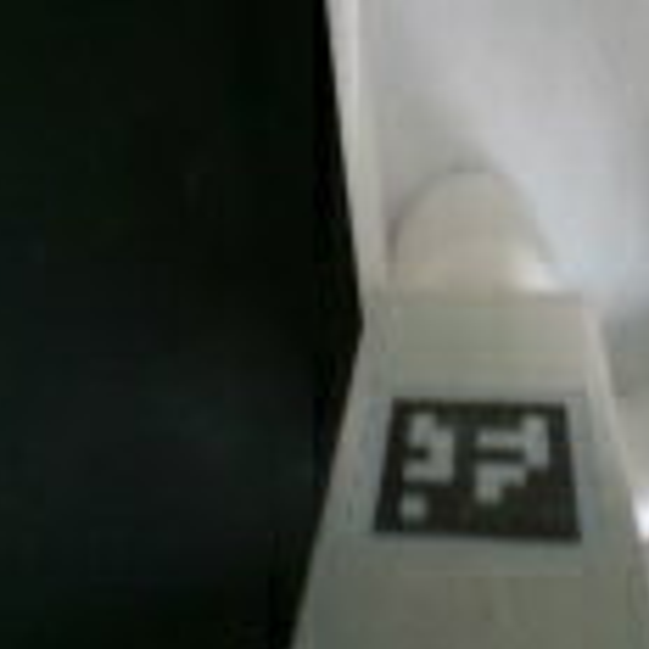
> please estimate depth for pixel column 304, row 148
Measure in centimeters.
15.8 centimetres
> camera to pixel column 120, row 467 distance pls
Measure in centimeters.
17.1 centimetres
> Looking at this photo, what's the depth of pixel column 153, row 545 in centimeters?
17.3 centimetres
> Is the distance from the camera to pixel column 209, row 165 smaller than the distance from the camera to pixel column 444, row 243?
no
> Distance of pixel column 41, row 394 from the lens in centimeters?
16.9 centimetres
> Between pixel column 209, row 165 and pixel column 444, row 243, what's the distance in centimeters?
4.7 centimetres
